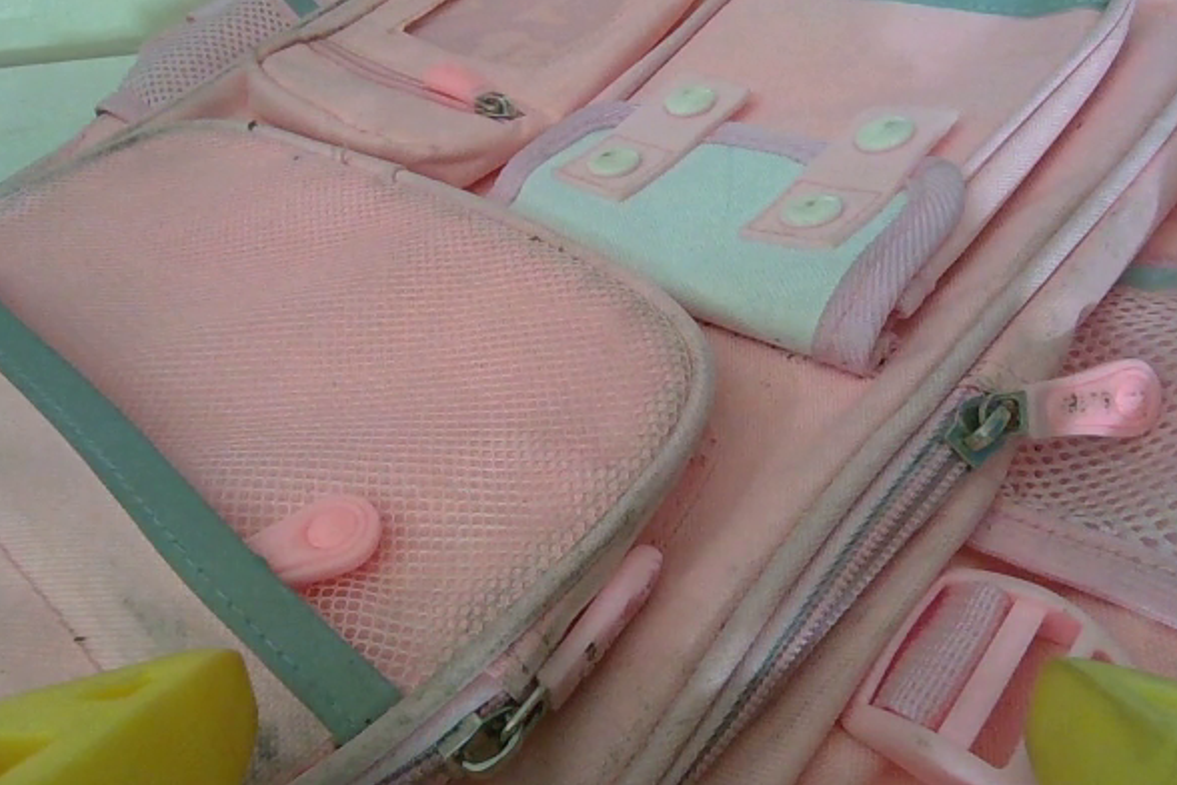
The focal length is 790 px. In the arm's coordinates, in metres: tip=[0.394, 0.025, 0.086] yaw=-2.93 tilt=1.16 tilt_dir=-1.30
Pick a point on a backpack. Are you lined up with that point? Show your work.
Backpack: pixel (497, 393)
Where the gripper would land if lowered vertically: (666, 756)
Gap right in the image ≈ -0.029 m
Gap up in the image ≈ 0.060 m
Image right, in the arm's axes = (cos(yaw), sin(yaw)) = (cos(-2.93), sin(-2.93)) = (-0.978, -0.210)
Image up, in the arm's axes = (-sin(yaw), cos(yaw)) = (0.210, -0.978)
Move = gap right × image right + gap up × image up = -0.029 × (-0.978, -0.210) + 0.060 × (0.210, -0.978) = (0.041, -0.053) m
New position = tip + move = (0.394, 0.025) + (0.041, -0.053) = (0.435, -0.028) m
Distance to move = √(0.041² + (-0.053)²) = 0.067 m
Lined up (within 0.02 m)? 0.067 ≥ 0.02, so no
